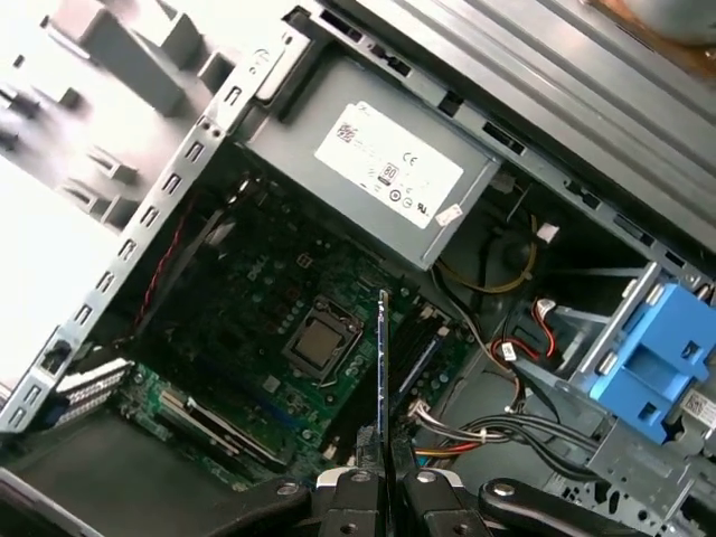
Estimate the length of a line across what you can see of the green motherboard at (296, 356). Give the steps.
Actual span ≈ 24.5 cm
Edges: (215, 473), (369, 253)
Apparent span = sqrt((369 - 215)^2 + (473 - 253)^2) = 269 px
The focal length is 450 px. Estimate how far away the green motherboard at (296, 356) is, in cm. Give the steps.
Distance = focal length * actual span / apparent span = 450 * 24.5 / 269 = 41.0 cm
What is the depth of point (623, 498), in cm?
34.4
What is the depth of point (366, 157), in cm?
26.0
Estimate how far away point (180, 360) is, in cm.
37.4
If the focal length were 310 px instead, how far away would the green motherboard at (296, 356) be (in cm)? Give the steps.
Distance = focal length * actual span / apparent span = 310 * 24.5 / 269 = 28.2 cm
